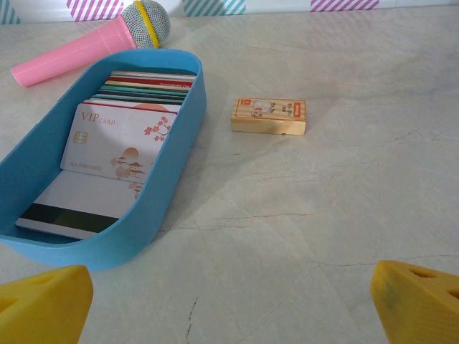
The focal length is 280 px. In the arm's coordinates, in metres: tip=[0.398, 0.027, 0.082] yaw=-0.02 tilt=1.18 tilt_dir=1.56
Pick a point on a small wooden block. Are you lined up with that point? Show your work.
Small wooden block: at (255, 115)
Going straight down, the gripper lands at: (234, 330)
Gap right in the image ≈ 0.021 m
Gap up in the image ≈ 0.156 m
Image right, in the arm's axes = (cos(yaw), sin(yaw)) = (cos(-0.02), sin(-0.02)) = (1.000, -0.020)
Image up, in the arm's axes = (-sin(yaw), cos(yaw)) = (0.020, 1.000)
Move = gap right × image right + gap up × image up = 0.021 × (1.000, -0.020) + 0.156 × (0.020, 1.000) = (0.024, 0.156) m
Target = tip + move = (0.398, 0.027) + (0.024, 0.156) = (0.422, 0.183) m
Distance to move = √(0.024² + 0.156²) = 0.158 m
Lined up (within 0.02 m)? 0.158 ≥ 0.02, so no
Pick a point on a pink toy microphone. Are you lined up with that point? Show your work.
Pink toy microphone: at (142, 26)
Going straight down, the gripper lands at: (234, 330)
Gap right in the image ≈ -0.096 m
Gap up in the image ≈ 0.292 m
Image right, in the arm's axes = (cos(yaw), sin(yaw)) = (cos(-0.02), sin(-0.02)) = (1.000, -0.020)
Image up, in the arm's axes = (-sin(yaw), cos(yaw)) = (0.020, 1.000)
Move = gap right × image right + gap up × image up = -0.096 × (1.000, -0.020) + 0.292 × (0.020, 1.000) = (-0.090, 0.294) m
Target = tip + move = (0.398, 0.027) + (-0.090, 0.294) = (0.308, 0.321) m
Distance to move = √((-0.090)² + 0.294²) = 0.307 m
Lined up (within 0.02 m)? 0.307 ≥ 0.02, so no
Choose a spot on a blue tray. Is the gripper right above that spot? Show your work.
Blue tray: at (31, 168)
Going straight down, the gripper lands at: (234, 330)
Gap right in the image ≈ -0.139 m
Gap up in the image ≈ 0.095 m
Image right, in the arm's axes = (cos(yaw), sin(yaw)) = (cos(-0.02), sin(-0.02)) = (1.000, -0.020)
Image up, in the arm's axes = (-sin(yaw), cos(yaw)) = (0.020, 1.000)
Move = gap right × image right + gap up × image up = -0.139 × (1.000, -0.020) + 0.095 × (0.020, 1.000) = (-0.137, 0.098) m
Target = tip + move = (0.398, 0.027) + (-0.137, 0.098) = (0.261, 0.125) m
Distance to move = √((-0.137)² + 0.098²) = 0.168 m
Lined up (within 0.02 m)? 0.168 ≥ 0.02, so no
